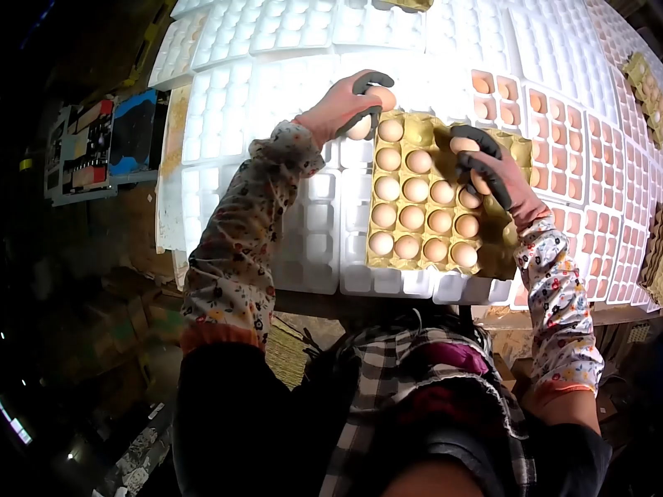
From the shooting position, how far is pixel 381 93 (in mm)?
305

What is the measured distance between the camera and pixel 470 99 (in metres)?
0.365

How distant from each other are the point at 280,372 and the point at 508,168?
118.6 centimetres

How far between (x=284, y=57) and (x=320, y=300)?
0.609 meters

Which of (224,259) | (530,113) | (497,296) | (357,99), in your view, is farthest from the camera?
(497,296)

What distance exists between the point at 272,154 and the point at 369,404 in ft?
0.871

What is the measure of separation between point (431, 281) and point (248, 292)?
360mm

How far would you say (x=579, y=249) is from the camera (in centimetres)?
37.5

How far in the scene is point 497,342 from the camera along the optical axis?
1.333m

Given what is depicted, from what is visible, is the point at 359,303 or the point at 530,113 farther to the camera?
the point at 359,303

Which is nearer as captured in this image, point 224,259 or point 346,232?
point 224,259

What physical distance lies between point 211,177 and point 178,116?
0.277 m

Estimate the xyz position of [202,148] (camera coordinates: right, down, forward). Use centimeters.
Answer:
(-28.9, -21.9, 48.0)

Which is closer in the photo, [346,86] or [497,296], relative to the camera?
[346,86]

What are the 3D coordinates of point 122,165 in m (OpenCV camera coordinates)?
(-0.789, -0.308, 0.668)

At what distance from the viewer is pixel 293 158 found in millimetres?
265

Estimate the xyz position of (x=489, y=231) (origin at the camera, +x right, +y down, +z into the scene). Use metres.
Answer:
(0.270, -0.031, 0.377)

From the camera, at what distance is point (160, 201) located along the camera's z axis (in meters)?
0.607

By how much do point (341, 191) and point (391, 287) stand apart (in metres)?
0.214

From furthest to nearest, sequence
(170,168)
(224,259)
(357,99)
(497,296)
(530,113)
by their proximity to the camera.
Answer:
(170,168) → (497,296) → (530,113) → (357,99) → (224,259)

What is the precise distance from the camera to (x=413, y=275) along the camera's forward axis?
537mm

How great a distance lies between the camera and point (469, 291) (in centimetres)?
44.9

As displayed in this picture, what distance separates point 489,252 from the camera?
388mm
